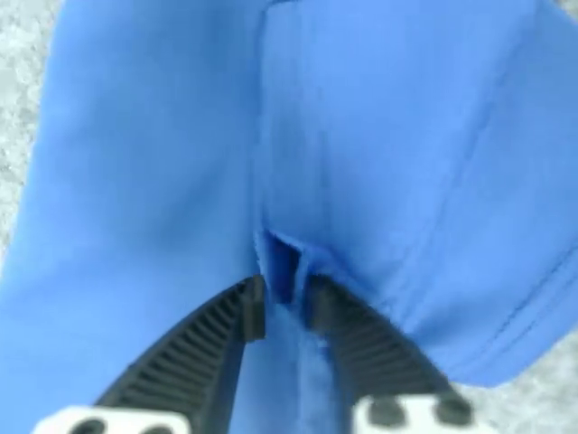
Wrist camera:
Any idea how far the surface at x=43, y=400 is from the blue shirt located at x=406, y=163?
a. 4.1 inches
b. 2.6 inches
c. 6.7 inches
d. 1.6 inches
c
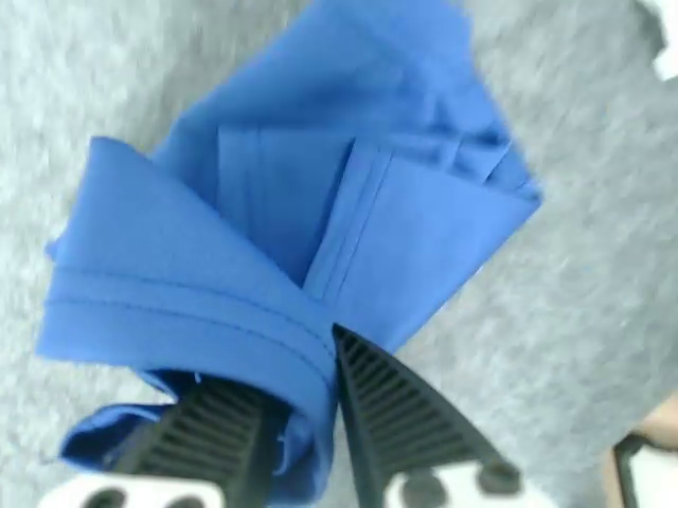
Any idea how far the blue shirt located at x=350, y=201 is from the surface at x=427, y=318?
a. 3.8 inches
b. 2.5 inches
b
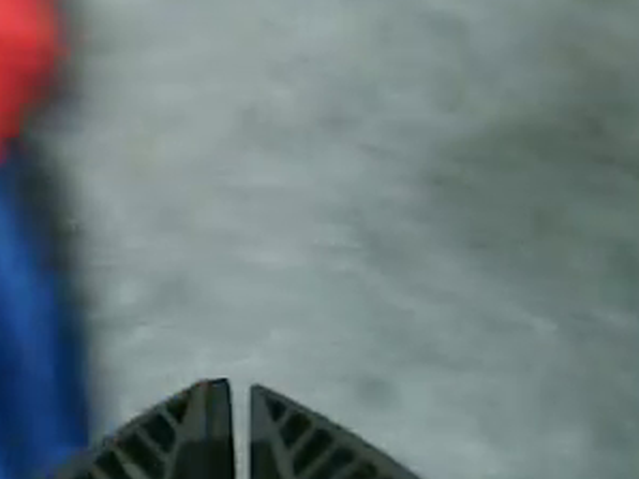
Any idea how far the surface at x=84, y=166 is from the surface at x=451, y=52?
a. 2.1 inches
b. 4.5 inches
b
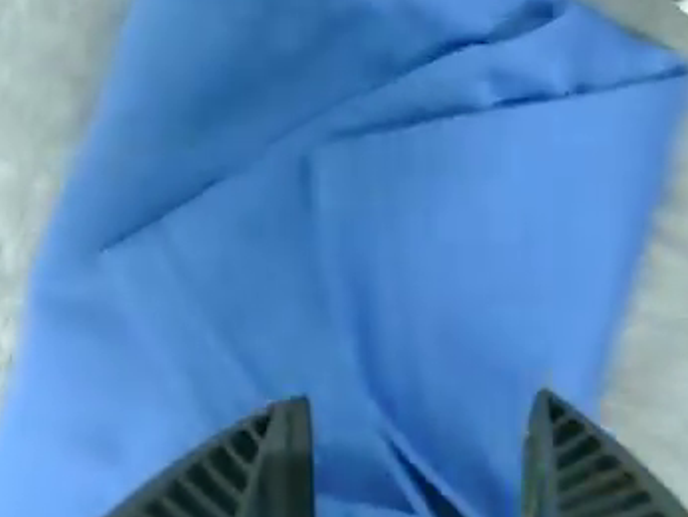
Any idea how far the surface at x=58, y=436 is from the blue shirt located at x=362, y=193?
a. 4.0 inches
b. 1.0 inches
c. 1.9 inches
a
